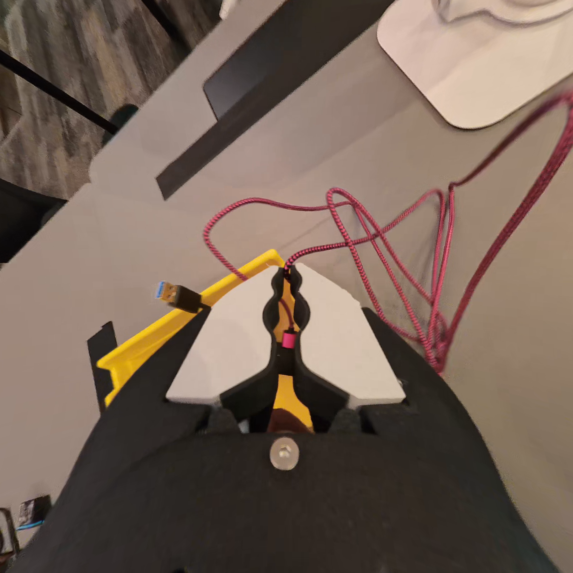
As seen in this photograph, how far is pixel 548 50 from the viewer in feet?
0.640

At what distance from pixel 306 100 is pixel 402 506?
0.352m

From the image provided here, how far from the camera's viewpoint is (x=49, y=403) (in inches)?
17.87

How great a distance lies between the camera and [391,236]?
0.235m

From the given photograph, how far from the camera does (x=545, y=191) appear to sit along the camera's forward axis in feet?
0.629

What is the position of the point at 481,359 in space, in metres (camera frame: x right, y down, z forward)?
(0.162, 0.061, 0.199)

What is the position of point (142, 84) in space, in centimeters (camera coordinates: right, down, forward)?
(-90.2, -126.7, 150.8)

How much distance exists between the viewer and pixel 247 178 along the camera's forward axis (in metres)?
0.307

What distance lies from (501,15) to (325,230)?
0.228 metres

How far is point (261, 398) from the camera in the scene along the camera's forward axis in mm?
72

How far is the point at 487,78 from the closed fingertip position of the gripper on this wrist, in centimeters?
25.4

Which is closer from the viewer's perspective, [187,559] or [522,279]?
[187,559]

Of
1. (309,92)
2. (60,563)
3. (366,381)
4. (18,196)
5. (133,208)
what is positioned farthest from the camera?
(18,196)

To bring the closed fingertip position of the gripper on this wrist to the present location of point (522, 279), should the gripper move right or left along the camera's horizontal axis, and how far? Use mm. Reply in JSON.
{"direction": "right", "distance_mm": 190}

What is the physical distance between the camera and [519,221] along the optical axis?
18.9 centimetres

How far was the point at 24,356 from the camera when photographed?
0.501 meters

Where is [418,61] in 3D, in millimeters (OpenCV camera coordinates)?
(128, -218, 233)

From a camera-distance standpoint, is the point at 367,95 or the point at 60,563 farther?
the point at 367,95

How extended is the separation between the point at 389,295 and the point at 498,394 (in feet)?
0.368

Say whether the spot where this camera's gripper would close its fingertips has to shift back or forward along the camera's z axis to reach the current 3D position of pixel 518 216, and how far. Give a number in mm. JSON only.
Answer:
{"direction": "forward", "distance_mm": 47}

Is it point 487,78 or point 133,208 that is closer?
point 487,78

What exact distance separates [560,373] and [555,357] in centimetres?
1.2

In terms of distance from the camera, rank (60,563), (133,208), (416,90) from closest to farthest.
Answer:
(60,563) < (416,90) < (133,208)

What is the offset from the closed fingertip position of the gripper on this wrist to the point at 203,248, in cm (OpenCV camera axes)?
(-11.4, -4.1, 18.4)

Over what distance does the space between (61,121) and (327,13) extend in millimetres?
2570

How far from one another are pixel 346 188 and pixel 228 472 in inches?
10.35

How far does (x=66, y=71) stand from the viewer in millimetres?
1892
